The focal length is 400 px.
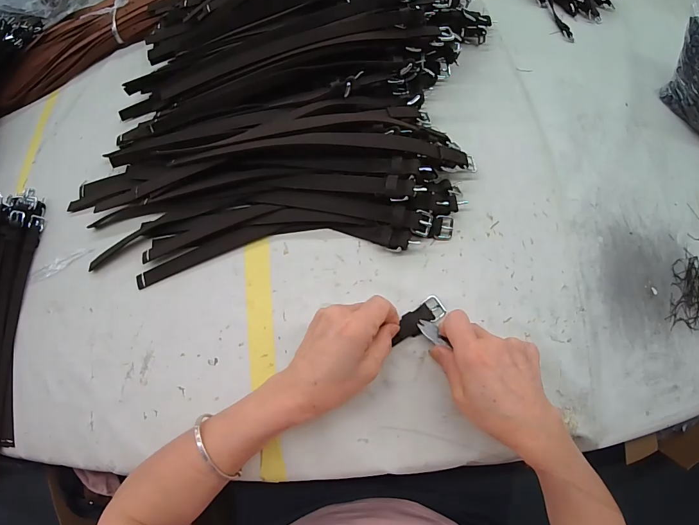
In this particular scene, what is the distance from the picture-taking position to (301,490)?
1.463 feet

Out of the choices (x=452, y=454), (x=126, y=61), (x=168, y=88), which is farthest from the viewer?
(x=126, y=61)

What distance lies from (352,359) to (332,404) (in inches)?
1.49

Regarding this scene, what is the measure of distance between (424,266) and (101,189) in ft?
1.20

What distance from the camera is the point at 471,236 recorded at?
0.37m

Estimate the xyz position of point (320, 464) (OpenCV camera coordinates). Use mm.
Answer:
(-25, 173, 307)

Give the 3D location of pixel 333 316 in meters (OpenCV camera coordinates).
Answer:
(-0.012, 0.039, 0.283)

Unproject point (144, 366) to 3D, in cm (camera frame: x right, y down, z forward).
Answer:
(-19.7, 9.6, 33.2)

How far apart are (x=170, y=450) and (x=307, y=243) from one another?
0.731ft

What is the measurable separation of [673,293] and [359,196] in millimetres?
401

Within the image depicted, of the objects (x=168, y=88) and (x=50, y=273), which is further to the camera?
(x=168, y=88)

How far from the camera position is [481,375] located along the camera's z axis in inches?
10.51

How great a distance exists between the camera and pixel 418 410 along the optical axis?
1.060ft

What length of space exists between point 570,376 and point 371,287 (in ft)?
0.71

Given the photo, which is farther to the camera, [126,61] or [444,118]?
[126,61]

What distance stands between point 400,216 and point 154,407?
0.29 m

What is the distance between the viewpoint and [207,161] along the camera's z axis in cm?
36.4

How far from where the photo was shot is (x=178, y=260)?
0.36 meters

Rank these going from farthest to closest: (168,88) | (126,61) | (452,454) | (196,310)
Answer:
1. (126,61)
2. (168,88)
3. (196,310)
4. (452,454)

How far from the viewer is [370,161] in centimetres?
36.2

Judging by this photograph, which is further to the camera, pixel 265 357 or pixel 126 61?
pixel 126 61

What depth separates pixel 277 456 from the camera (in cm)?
30.8

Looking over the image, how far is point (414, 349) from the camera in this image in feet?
1.11
